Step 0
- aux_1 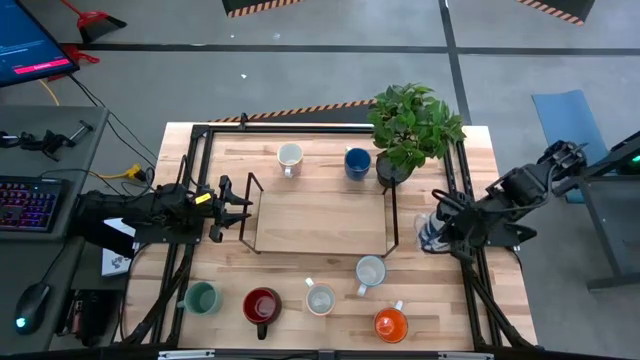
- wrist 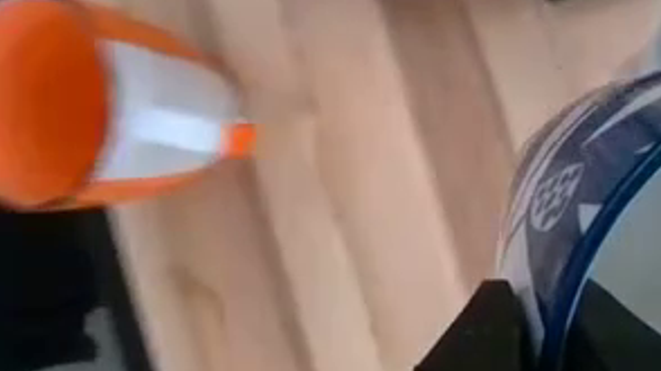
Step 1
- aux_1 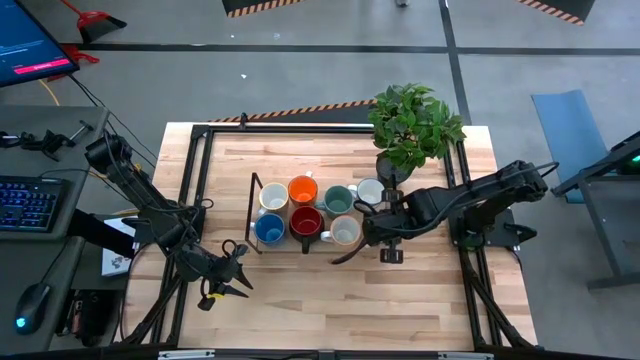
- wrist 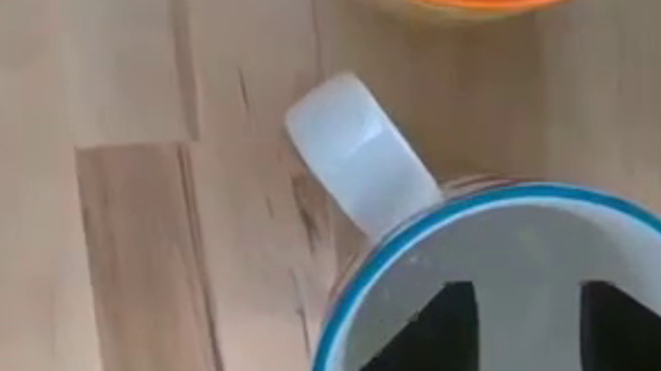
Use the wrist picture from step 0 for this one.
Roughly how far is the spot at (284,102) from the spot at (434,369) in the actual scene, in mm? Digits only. 319
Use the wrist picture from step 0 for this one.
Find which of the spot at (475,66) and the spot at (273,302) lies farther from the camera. spot at (273,302)
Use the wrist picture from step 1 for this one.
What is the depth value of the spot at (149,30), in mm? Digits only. 278
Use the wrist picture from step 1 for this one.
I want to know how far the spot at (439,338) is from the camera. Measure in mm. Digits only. 82
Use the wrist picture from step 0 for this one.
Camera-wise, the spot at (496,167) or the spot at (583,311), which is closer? spot at (583,311)
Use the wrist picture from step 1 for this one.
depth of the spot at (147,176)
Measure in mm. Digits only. 284
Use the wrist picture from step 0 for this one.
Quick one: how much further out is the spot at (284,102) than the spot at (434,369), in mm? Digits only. 311
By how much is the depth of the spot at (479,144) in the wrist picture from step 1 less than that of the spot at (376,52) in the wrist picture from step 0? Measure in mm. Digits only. 96
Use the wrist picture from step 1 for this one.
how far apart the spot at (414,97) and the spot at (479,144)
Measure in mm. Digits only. 31
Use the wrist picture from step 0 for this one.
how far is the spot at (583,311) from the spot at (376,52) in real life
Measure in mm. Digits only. 287
